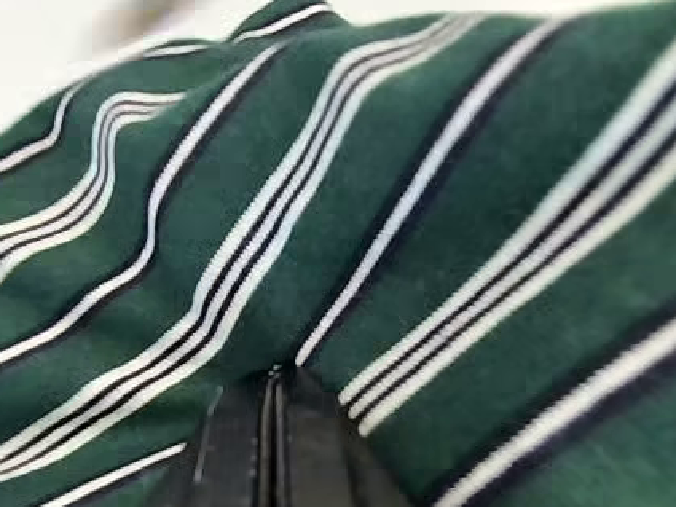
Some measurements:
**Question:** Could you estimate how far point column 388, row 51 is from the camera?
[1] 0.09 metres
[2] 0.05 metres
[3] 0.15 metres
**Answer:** [1] 0.09 metres

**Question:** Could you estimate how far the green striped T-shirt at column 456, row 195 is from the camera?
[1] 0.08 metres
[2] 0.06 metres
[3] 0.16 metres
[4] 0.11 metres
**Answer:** [1] 0.08 metres

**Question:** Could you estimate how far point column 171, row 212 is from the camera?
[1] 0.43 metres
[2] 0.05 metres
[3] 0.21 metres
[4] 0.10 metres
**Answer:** [4] 0.10 metres

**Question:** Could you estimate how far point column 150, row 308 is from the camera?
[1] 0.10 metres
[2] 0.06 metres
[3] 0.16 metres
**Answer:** [1] 0.10 metres

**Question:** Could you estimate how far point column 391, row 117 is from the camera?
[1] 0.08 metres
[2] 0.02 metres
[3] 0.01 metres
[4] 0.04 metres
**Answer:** [1] 0.08 metres

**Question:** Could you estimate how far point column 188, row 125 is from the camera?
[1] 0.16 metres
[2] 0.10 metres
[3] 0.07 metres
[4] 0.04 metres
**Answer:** [2] 0.10 metres

